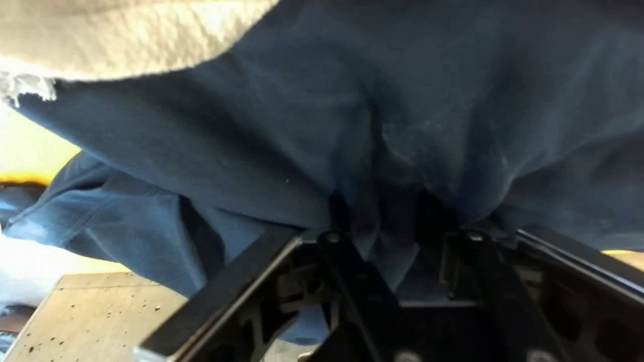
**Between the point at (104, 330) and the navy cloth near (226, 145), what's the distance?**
16cm.

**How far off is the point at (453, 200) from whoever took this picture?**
15cm.

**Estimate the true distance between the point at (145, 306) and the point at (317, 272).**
17cm.

